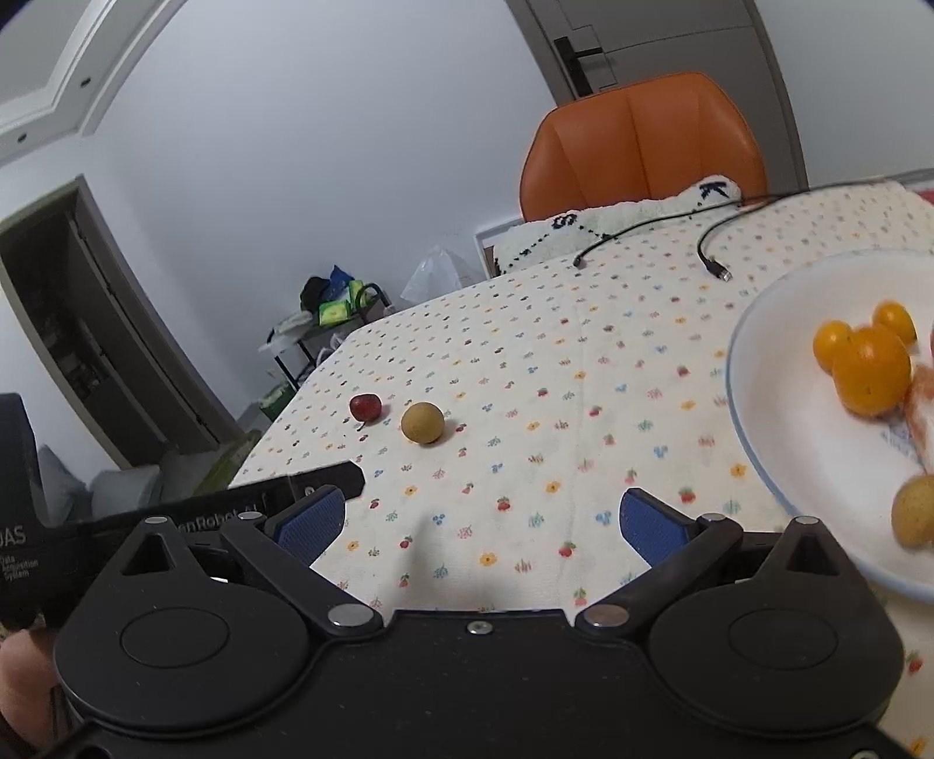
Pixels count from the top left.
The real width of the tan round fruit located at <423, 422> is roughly 2.6 cm.
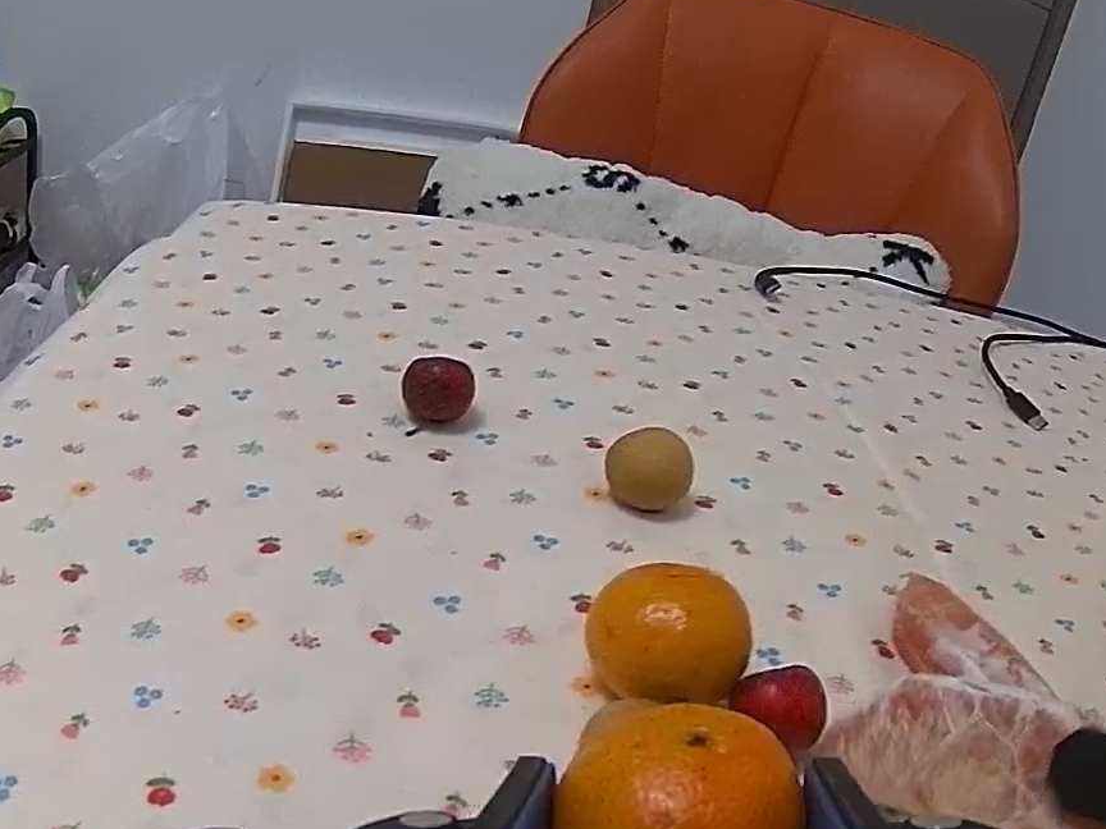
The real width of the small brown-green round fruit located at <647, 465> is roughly 2.7 cm.
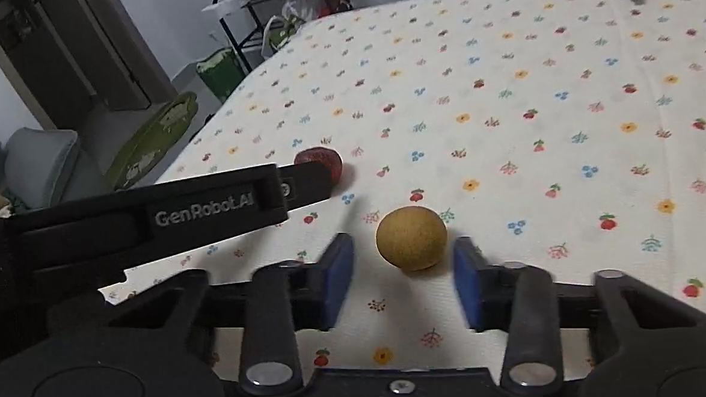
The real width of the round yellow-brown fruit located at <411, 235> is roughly 2.7 cm.
